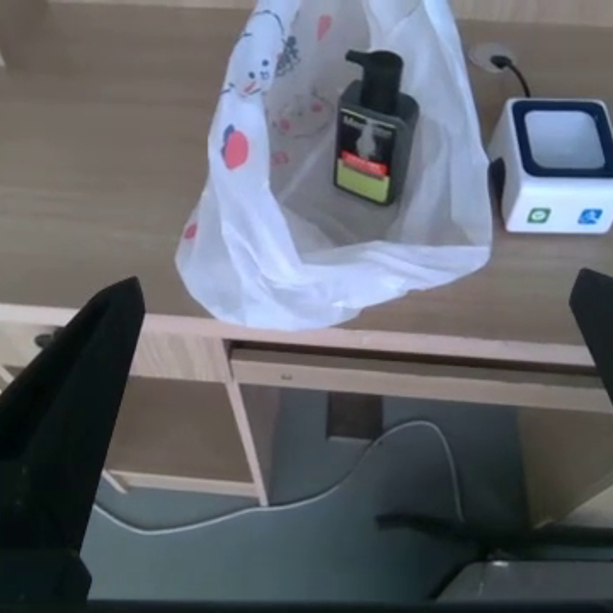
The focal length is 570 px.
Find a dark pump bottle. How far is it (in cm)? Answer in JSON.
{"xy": [377, 109], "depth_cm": 45.9}
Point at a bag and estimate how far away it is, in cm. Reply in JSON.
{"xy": [297, 254], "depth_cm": 36.0}
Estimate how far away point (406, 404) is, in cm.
120.1
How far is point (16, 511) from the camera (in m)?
0.078
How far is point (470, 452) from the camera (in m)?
1.140
